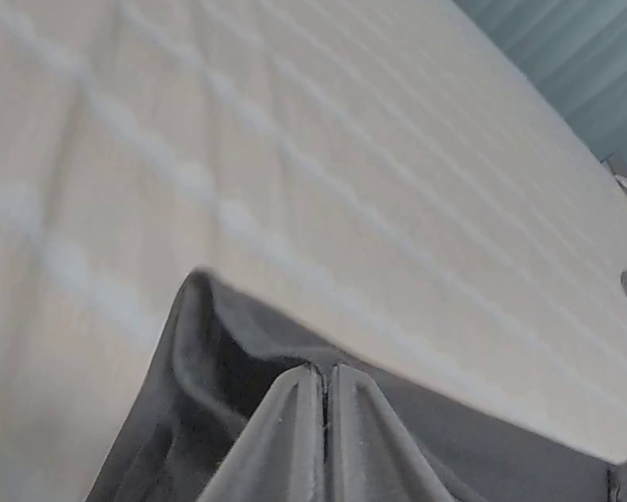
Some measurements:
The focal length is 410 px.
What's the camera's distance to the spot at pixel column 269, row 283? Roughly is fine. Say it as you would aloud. Twenty-two centimetres.
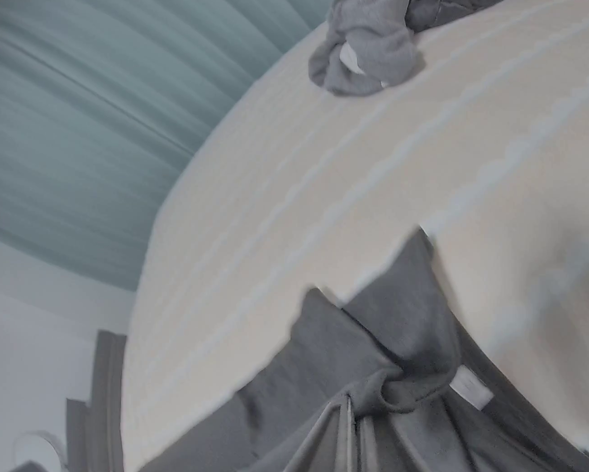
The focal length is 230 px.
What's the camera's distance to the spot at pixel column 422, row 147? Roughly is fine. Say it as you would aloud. Seventeen centimetres.
